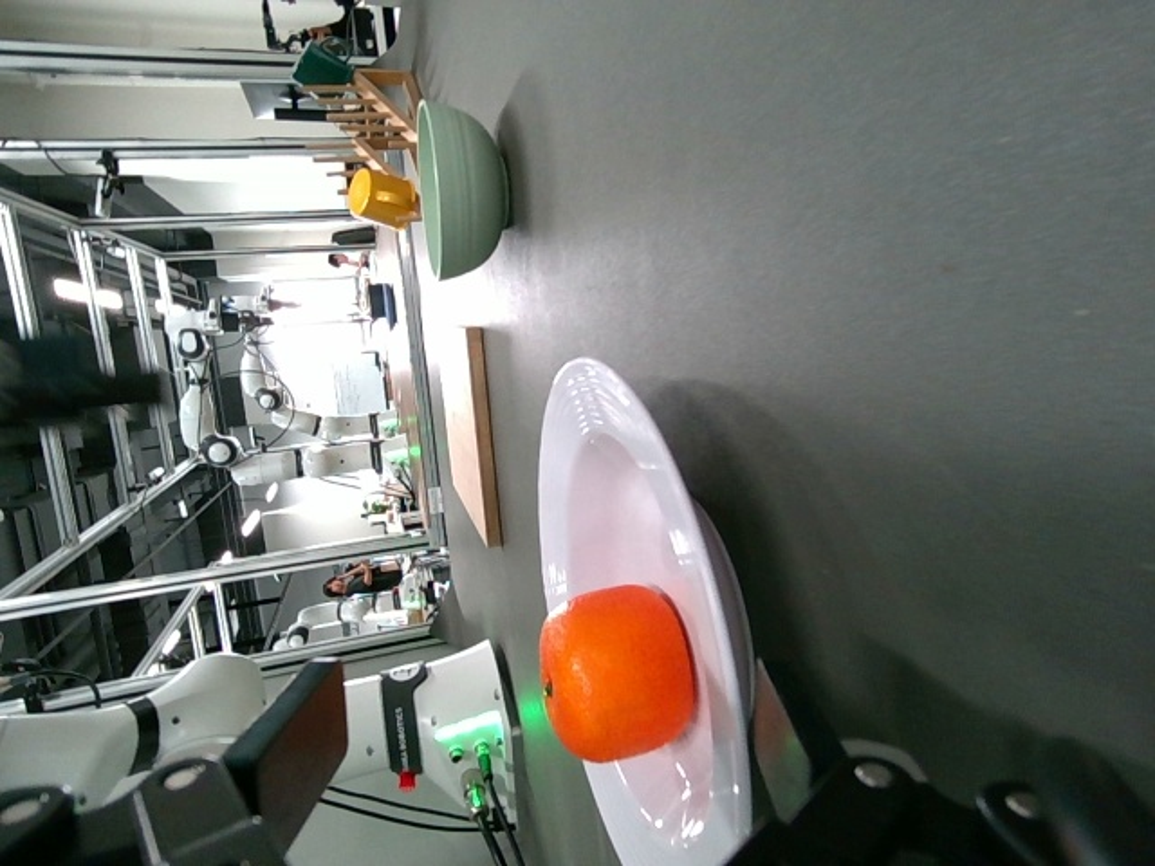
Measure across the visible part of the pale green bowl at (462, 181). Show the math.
Actual span ≈ 11.2 cm
Edge pixels: (460, 112), (467, 271)
Span in pixels = √((467 − 460)² + (271 − 112)²) = 159 px
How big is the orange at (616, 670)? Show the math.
Actual span ≈ 6.5 cm
Edge pixels: (600, 590), (633, 754)
Span in pixels = √((633 − 600)² + (754 − 590)²) = 167 px
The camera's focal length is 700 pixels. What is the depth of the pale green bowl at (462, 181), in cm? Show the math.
Depth = focal length × actual span / span in pixels = 700 × 11.2 / 159 = 49.3 cm
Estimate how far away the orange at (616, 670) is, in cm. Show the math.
Depth = focal length × actual span / span in pixels = 700 × 6.5 / 167 = 27.2 cm
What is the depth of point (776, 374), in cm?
20.8
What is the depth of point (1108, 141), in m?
0.109
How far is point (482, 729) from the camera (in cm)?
82.1
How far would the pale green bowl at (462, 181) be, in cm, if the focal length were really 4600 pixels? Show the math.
Depth = focal length × actual span / span in pixels = 4600 × 11.2 / 159 = 324.0 cm
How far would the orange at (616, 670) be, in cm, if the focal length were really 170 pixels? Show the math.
Depth = focal length × actual span / span in pixels = 170 × 6.5 / 167 = 6.6 cm
